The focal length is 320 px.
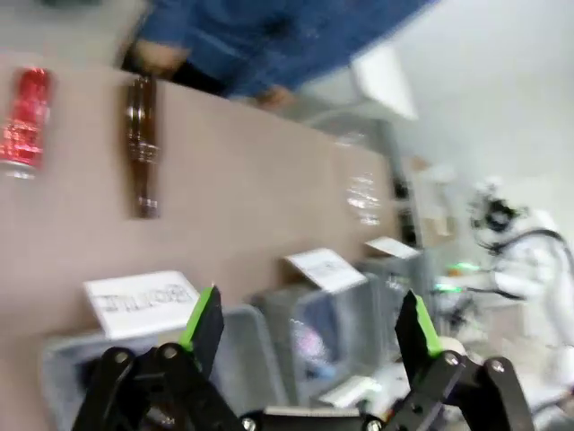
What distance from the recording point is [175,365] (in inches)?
3.63

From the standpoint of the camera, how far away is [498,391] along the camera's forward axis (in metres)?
0.076

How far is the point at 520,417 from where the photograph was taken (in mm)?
66

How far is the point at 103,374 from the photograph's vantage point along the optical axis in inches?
3.21

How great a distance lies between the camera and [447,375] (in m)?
0.085

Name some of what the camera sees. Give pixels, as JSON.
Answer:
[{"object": "red can", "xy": [27, 118]}]

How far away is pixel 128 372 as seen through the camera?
3.38 inches

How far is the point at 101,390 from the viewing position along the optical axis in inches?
2.97

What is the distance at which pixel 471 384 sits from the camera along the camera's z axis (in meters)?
0.086
